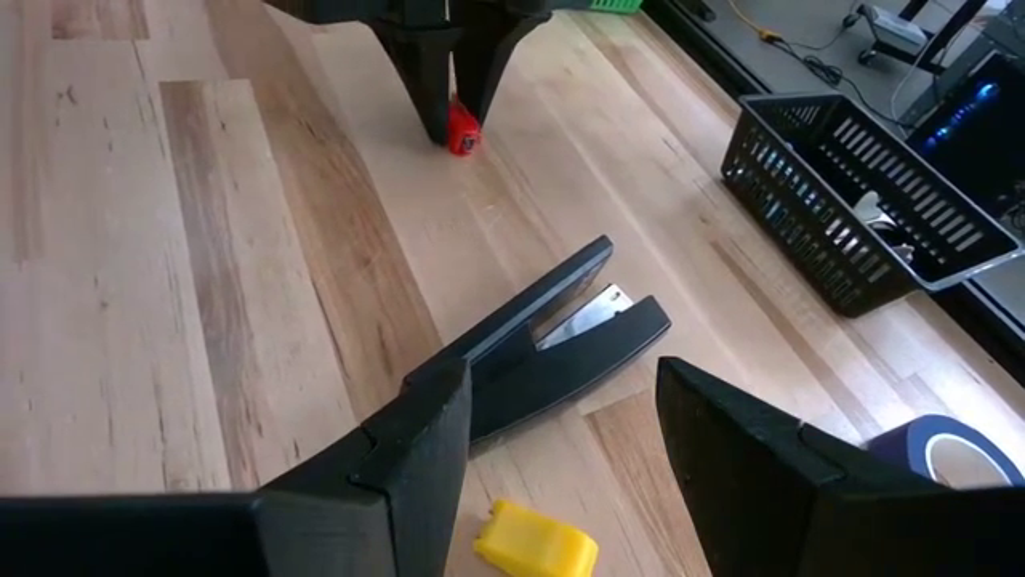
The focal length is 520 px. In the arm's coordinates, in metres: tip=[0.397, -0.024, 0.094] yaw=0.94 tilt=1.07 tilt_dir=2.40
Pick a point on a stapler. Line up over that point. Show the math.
Stapler: pixel (545, 340)
Spot straight below the gripper: (503, 510)
Error right in the picture ≈ 0.014 m
Error up in the picture ≈ 0.066 m
Picture right, in the arm's axes = (cos(yaw), sin(yaw)) = (cos(0.94), sin(0.94)) = (0.590, 0.808)
Picture up, in the arm's axes = (-sin(yaw), cos(yaw)) = (-0.808, 0.590)
Move = error right × picture right + error up × picture up = 0.014 × (0.590, 0.808) + 0.066 × (-0.808, 0.590) = (-0.045, 0.050) m
New position = tip + move = (0.397, -0.024) + (-0.045, 0.050) = (0.352, 0.026) m
Length of the move = √((-0.045)² + 0.050²) = 0.067 m
Lined up before the move (within 0.02 m)? 0.067 ≥ 0.02, so no
